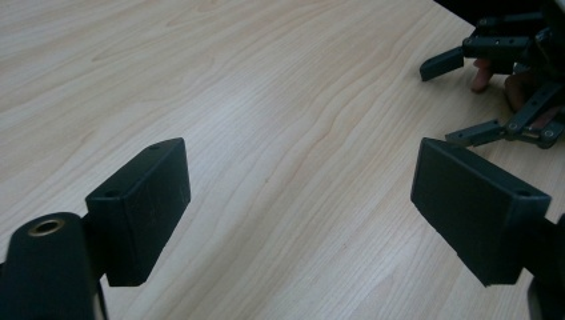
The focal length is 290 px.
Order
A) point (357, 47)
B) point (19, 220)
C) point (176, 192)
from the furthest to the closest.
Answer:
point (357, 47)
point (19, 220)
point (176, 192)

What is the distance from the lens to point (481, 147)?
27.6cm

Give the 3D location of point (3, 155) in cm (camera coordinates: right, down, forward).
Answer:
(-19.5, -0.3, 20.1)

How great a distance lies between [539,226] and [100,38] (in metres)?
0.325

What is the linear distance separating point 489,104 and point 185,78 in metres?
0.312

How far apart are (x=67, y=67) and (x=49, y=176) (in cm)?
10.2

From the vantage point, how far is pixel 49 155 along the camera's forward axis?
206 millimetres

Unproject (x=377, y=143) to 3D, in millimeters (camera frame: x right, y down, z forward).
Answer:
(85, -15, 258)

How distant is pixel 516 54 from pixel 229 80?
0.254 meters

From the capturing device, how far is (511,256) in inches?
2.70

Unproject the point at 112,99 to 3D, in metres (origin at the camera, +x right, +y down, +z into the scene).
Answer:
(-0.139, -0.050, 0.235)

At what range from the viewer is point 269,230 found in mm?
207

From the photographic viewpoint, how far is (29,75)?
23.4cm

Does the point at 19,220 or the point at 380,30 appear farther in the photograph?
the point at 380,30

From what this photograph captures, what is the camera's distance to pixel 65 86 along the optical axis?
9.22 inches

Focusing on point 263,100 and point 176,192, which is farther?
point 263,100

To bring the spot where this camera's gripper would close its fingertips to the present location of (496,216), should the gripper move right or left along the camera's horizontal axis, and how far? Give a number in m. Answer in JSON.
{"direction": "right", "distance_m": 0.041}

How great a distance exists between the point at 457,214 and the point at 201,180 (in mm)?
173

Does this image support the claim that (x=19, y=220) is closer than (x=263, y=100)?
Yes

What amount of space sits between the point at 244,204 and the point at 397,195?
125 millimetres

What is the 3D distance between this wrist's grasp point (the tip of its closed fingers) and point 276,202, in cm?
11.0

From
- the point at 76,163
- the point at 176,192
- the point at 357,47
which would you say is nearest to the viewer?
the point at 176,192

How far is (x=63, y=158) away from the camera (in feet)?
0.679

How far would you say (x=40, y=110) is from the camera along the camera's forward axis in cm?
22.1

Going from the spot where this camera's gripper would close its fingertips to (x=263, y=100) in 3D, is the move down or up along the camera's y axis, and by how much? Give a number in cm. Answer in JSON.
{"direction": "up", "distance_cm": 5.5}

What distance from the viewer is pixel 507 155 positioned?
0.277 m

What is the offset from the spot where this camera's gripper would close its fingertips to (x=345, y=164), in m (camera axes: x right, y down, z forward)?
(0.043, 0.002, 0.131)
